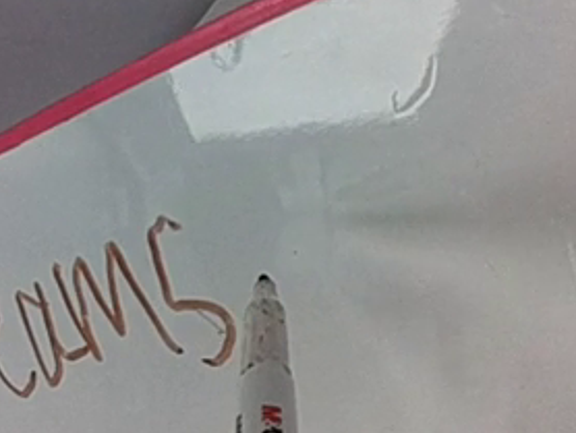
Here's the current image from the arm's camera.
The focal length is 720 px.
Operator: Need depth of the spot at pixel [353, 237] from the camera.
Robot: About 6.6 inches
Operator: The spot at pixel [332, 307] and the spot at pixel [262, 299]: which one is nearer to the camera?
Robot: The spot at pixel [262, 299]
Operator: Can you tell how far the spot at pixel [398, 44] is from the camera?
Robot: About 5.7 inches
Operator: Could you estimate how far the spot at pixel [5, 123] is from the camera?
Robot: About 28.3 inches
Operator: Say the depth of the spot at pixel [336, 25].
Robot: About 5.8 inches
